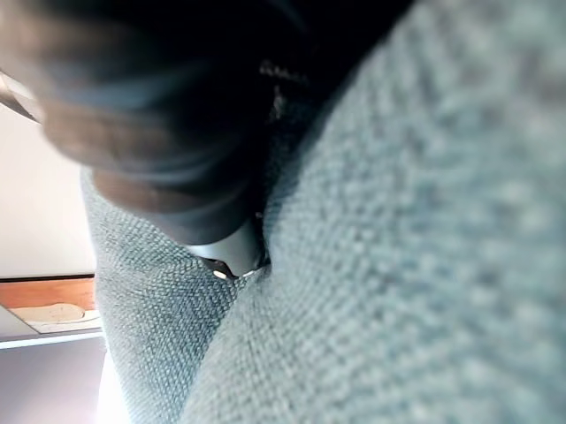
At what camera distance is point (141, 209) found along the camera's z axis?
0.239 ft

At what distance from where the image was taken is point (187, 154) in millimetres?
60

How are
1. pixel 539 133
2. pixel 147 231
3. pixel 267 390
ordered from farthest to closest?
pixel 147 231
pixel 267 390
pixel 539 133

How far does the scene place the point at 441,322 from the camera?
62mm

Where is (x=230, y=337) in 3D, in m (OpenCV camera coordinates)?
(-0.012, 0.034, 0.086)

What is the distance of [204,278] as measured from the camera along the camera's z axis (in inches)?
4.00

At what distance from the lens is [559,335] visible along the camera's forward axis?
0.145ft

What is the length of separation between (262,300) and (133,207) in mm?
44

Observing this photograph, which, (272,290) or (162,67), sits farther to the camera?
(272,290)

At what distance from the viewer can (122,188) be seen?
0.225ft

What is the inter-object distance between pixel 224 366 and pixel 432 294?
5.9cm

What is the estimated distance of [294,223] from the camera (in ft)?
0.235

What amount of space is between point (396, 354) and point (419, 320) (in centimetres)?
1.1

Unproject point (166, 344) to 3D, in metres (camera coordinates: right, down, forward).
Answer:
(-0.037, 0.043, 0.102)

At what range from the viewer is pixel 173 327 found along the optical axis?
10.1cm

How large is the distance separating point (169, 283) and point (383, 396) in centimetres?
7.7

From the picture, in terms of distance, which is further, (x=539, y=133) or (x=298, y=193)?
(x=298, y=193)

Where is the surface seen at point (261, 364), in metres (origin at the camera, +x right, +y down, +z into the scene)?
(-0.002, 0.035, 0.070)

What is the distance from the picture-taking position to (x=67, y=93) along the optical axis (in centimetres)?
4.8

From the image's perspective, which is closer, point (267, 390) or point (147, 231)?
point (267, 390)

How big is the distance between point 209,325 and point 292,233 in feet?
0.170

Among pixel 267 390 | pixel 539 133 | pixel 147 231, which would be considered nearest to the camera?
pixel 539 133

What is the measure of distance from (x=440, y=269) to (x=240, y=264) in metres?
0.055
